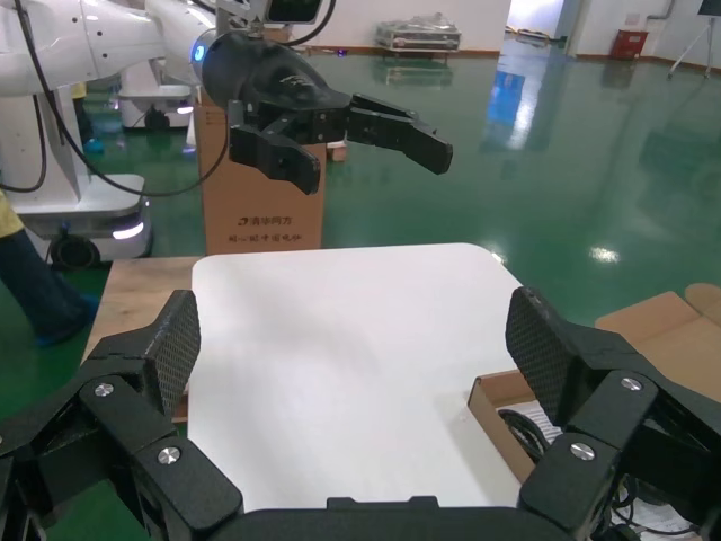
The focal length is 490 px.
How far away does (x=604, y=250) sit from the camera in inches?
97.44

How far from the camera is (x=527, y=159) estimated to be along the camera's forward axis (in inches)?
136.34

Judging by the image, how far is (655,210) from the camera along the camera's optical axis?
2860mm

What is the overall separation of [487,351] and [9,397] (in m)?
1.519

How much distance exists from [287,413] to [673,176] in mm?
3461

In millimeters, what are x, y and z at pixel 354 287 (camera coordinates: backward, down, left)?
(-852, 30, 12)

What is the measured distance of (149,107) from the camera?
147.90 inches

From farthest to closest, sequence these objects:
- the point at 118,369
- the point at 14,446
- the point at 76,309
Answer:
the point at 76,309, the point at 118,369, the point at 14,446

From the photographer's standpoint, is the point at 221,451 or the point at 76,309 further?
the point at 76,309

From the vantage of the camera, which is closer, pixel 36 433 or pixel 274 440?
pixel 36 433

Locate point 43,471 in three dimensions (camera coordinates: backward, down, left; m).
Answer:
(-0.086, 0.037, 0.059)

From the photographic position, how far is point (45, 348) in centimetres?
165.8

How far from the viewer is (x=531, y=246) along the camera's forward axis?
2.508 m

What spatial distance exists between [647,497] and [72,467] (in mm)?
613

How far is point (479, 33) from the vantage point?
5.313m

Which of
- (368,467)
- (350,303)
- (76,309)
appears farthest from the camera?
(76,309)

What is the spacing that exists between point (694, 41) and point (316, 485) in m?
6.722

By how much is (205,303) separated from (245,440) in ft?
0.958

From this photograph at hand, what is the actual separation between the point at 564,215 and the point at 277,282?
7.595 ft

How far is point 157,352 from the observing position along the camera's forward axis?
114 millimetres

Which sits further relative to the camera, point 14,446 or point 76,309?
point 76,309

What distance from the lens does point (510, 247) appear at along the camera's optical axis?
2.494 metres

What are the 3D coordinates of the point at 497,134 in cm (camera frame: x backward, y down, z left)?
(-385.7, -104.2, -104.3)
